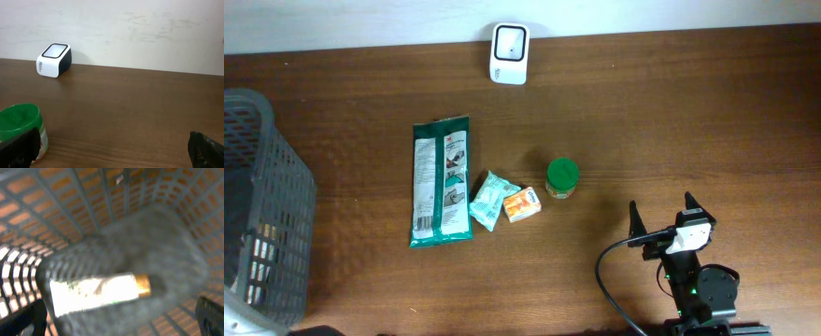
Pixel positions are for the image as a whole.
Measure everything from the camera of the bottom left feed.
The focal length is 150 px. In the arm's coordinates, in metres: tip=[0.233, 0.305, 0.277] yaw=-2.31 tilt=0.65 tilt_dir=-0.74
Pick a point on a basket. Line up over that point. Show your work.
Basket: pixel (173, 219)
Going straight down, the gripper lands at: (121, 289)
Error right in the image: about 0.124 m
Error up in the image: about 0.164 m
Image right, in the arm's axes = (cos(yaw), sin(yaw)) = (cos(-2.31), sin(-2.31)) = (-0.674, -0.739)
Image up, in the arm's axes = (-sin(yaw), cos(yaw)) = (0.739, -0.674)
Move = error right * image right + error up * image up = 0.124 * (-0.674, -0.739) + 0.164 * (0.739, -0.674) = (0.038, -0.202) m
New position = tip + move = (0.233, 0.305) + (0.038, -0.202) = (0.271, 0.103) m
Distance to move = sqrt(0.038^2 + (-0.202)^2) = 0.206 m
Already lined up (within 0.02 m)? 0.206 >= 0.02, so no
